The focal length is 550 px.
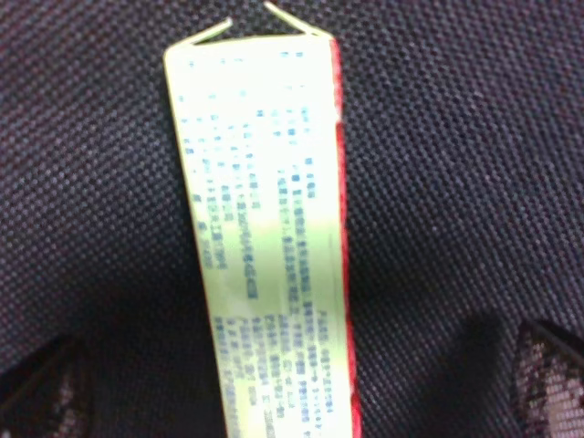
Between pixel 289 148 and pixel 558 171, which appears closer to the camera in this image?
pixel 289 148

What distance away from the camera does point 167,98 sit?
111 mm

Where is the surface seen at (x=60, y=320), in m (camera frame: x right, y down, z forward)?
(-0.053, 0.022, 0.127)

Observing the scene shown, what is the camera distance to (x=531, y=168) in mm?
122

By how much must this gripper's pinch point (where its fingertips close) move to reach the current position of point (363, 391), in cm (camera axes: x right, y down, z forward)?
(1.4, 1.2, 2.2)

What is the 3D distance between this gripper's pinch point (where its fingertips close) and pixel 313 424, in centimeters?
1.3

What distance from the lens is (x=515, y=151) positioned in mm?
120

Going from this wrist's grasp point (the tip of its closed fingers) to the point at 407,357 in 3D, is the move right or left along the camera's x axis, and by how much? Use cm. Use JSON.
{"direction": "right", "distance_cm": 2.5}

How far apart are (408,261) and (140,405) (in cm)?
7.5

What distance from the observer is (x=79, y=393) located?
10.1cm

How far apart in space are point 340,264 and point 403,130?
0.033 m

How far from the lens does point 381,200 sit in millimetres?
122

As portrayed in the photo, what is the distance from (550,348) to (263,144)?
67 millimetres

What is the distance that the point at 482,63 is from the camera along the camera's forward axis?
0.370 feet

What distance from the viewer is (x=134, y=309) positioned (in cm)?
12.7

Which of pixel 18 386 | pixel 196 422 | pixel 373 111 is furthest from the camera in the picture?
pixel 196 422

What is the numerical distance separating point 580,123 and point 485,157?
21 mm

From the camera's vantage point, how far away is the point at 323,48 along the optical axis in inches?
3.65

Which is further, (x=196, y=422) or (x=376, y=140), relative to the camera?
(x=196, y=422)

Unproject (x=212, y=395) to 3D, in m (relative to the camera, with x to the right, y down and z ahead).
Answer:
(-0.020, 0.043, 0.138)

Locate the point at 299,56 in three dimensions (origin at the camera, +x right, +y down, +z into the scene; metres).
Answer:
(0.002, -0.028, 0.093)

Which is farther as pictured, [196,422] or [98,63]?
[196,422]

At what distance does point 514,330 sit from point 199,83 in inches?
3.82

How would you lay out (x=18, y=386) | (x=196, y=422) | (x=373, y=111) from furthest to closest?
(x=196, y=422) → (x=373, y=111) → (x=18, y=386)

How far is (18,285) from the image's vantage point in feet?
0.404

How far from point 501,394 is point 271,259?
0.262ft

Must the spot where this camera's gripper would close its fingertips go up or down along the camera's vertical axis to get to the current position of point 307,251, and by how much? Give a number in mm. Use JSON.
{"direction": "up", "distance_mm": 25}
